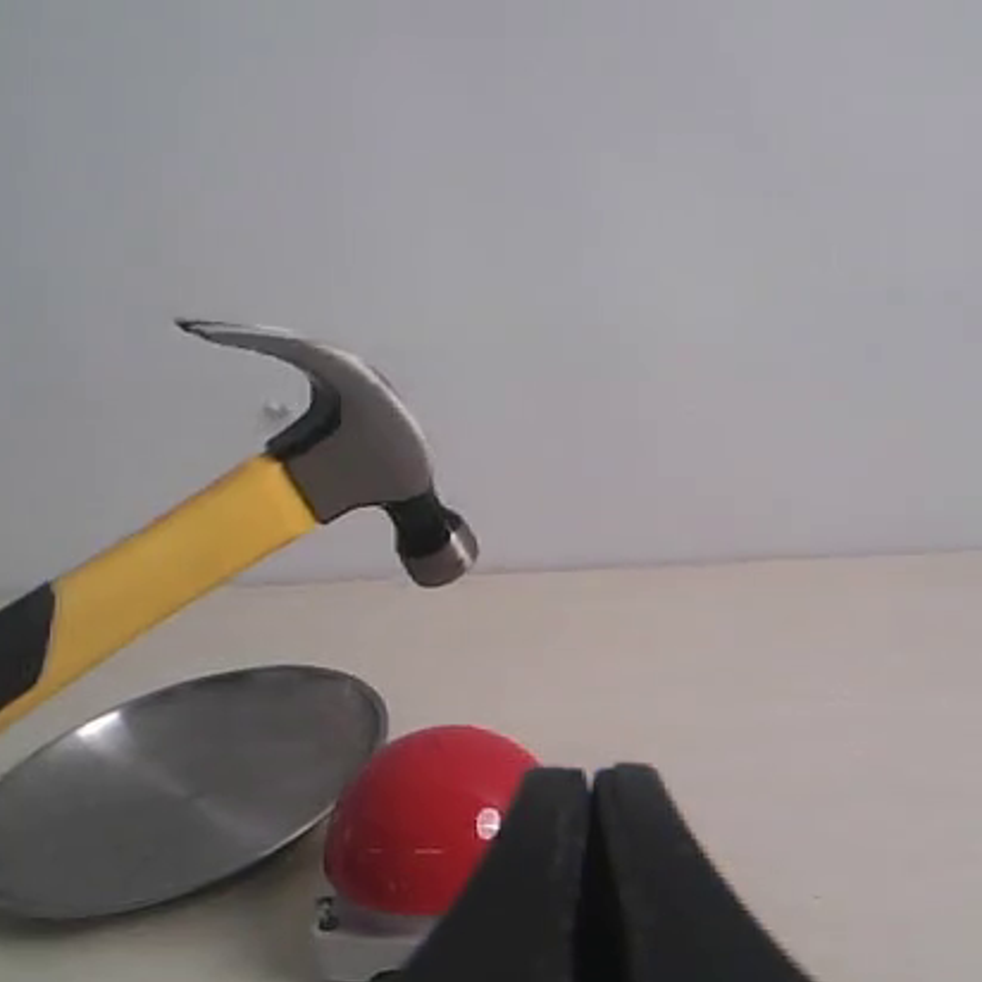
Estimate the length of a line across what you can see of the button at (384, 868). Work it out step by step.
Physical size ≈ 10.7 cm
Endpoints: (319, 970), (476, 727)
Apparent size = √((476 - 319)² + (970 - 727)²) = 289 px
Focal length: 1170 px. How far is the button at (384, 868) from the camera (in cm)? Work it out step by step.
Depth = focal length · physical size / apparent size = 1170 · 10.7 / 289 = 43.3 cm
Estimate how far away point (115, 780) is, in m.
0.616
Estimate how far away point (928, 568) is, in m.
0.687
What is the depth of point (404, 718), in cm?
63.5
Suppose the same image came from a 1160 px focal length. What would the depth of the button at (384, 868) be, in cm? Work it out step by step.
Depth = focal length · physical size / apparent size = 1160 · 10.7 / 289 = 42.9 cm
